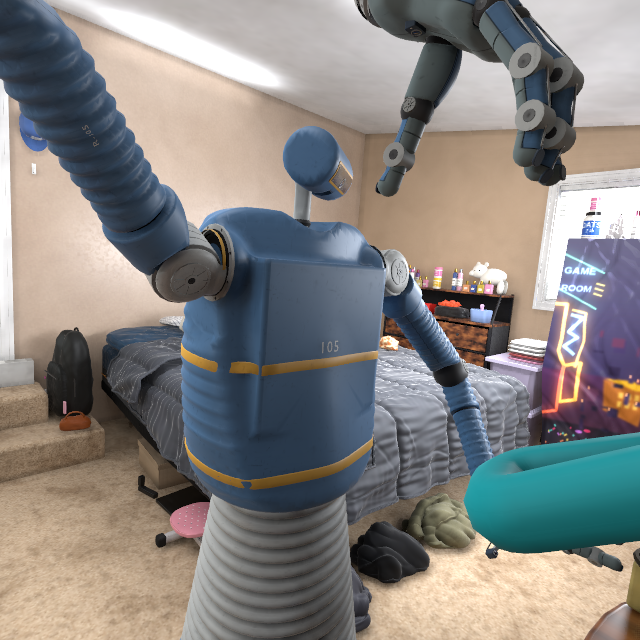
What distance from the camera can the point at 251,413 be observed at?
798 mm

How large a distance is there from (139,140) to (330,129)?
1963mm

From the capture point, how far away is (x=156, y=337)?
274.6 cm

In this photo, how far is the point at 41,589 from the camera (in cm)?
157.0

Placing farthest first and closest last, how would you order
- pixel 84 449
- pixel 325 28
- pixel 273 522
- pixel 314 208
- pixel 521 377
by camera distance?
1. pixel 314 208
2. pixel 521 377
3. pixel 84 449
4. pixel 325 28
5. pixel 273 522

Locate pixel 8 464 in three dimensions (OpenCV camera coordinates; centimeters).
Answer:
(-168.5, 78.1, 225.6)

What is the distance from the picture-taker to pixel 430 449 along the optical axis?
2.007m

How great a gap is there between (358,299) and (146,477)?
2.063m

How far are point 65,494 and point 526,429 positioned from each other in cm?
270.0

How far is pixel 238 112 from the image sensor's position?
11.547 feet

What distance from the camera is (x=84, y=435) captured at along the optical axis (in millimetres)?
2500

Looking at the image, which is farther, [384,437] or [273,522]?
[384,437]

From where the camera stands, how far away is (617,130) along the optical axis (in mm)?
2918

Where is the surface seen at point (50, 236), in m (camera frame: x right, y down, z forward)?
(-1.771, -0.549, 2.741)

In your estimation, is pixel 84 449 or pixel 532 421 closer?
pixel 84 449

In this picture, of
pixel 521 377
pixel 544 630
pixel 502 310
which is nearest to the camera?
pixel 544 630

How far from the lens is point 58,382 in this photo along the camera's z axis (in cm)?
258.1

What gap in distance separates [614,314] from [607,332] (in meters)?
0.119

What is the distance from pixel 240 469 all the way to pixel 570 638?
1.564 metres

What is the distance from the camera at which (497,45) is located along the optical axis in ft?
1.168

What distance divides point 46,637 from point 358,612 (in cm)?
105.0

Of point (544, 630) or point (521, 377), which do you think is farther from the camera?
point (521, 377)

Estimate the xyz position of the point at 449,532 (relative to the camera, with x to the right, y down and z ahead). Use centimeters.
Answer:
(60.9, 100.0, 196.3)
